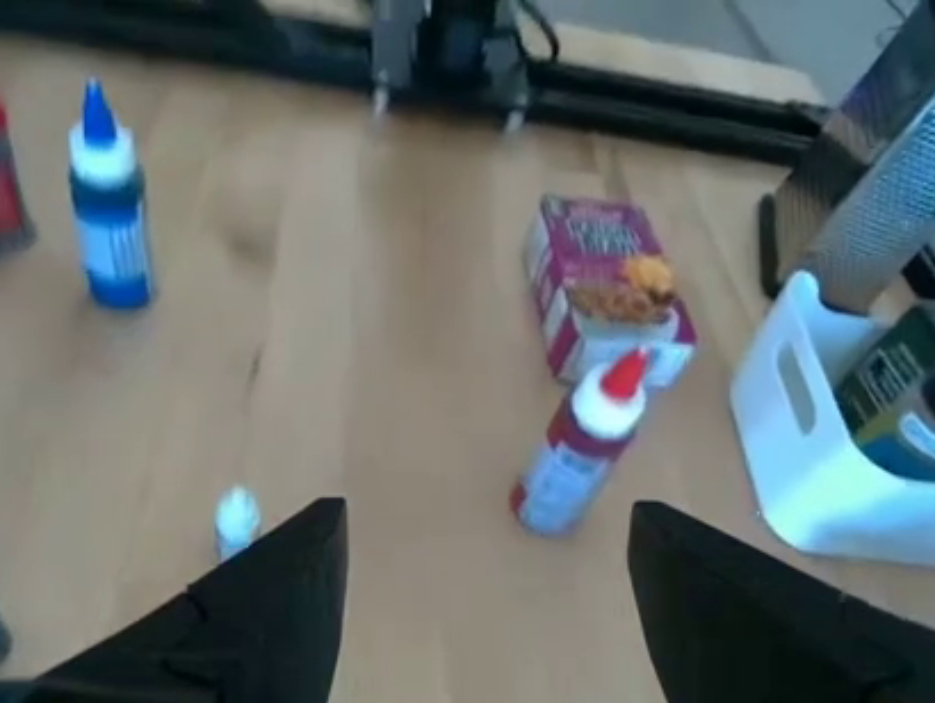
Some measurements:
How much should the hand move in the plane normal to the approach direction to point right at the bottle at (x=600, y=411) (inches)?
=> right 2.3 inches; down 2.1 inches
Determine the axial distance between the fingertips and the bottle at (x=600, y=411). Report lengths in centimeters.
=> 18.6 centimeters
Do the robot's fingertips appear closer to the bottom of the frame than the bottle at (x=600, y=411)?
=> yes
